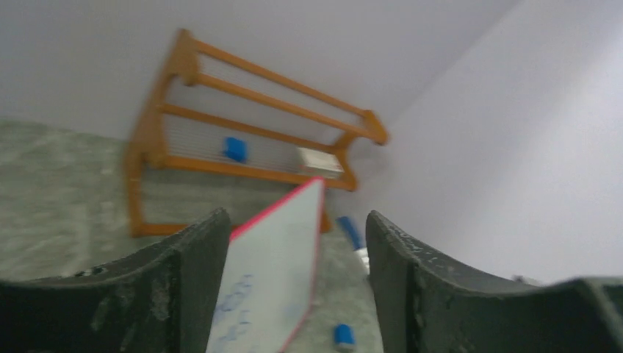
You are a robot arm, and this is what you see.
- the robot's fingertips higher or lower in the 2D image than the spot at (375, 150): lower
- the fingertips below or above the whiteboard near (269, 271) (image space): above
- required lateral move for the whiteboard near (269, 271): left
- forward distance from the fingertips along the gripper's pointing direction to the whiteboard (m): 0.09
